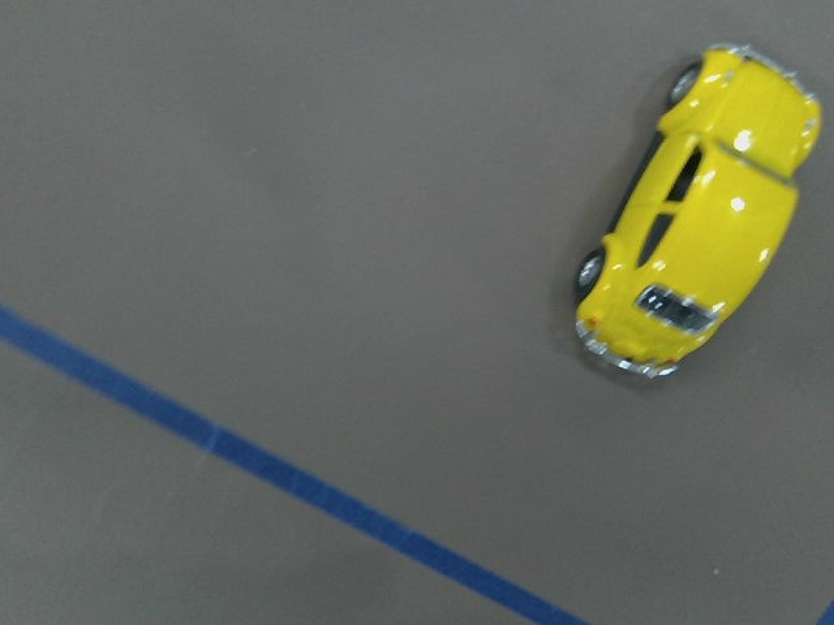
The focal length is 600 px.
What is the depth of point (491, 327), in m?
0.23
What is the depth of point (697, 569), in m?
0.25
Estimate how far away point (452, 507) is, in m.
0.23
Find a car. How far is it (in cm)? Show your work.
Pixel: (696, 231)
Endpoints: (621, 368), (778, 65)
Apparent size = √((778 - 621)² + (368 - 65)²) = 341 px
True size ≈ 11.9 cm
Depth = focal length · true size / apparent size = 600 · 11.9 / 341 = 20.9 cm
